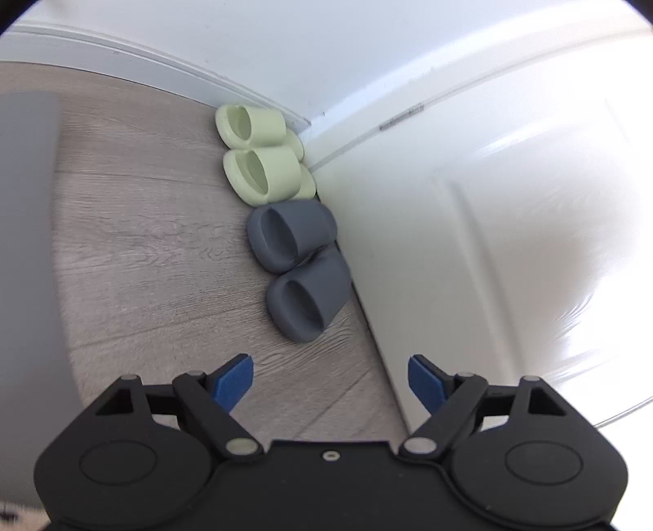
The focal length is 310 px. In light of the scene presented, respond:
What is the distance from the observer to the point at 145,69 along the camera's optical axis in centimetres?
31.8

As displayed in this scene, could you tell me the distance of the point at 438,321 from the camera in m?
0.59

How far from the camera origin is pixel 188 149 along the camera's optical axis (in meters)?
0.41

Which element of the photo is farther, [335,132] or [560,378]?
[335,132]

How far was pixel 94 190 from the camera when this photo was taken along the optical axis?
258 mm

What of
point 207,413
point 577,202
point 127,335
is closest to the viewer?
point 207,413

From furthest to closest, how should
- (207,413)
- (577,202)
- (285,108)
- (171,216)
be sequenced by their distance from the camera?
(285,108) > (577,202) > (171,216) > (207,413)

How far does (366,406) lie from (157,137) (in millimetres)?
615

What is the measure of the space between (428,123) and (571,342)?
541 millimetres

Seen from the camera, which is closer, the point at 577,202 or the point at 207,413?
the point at 207,413

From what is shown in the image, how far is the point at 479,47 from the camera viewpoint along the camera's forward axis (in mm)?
460

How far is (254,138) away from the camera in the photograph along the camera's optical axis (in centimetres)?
49.4

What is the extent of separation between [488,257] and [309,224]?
0.35m

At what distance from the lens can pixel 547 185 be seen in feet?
1.50

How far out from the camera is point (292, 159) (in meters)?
0.52

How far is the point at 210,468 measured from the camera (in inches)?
1.97

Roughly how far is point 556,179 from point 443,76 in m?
0.32

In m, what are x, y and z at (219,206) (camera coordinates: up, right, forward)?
(0.117, -0.178, 0.437)

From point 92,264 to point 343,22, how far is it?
538 mm

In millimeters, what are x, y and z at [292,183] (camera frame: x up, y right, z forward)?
(180, -76, 529)

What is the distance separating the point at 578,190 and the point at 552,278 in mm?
185

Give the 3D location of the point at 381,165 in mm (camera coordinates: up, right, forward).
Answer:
(252, 104, 614)

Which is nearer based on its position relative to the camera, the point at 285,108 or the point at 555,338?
the point at 555,338
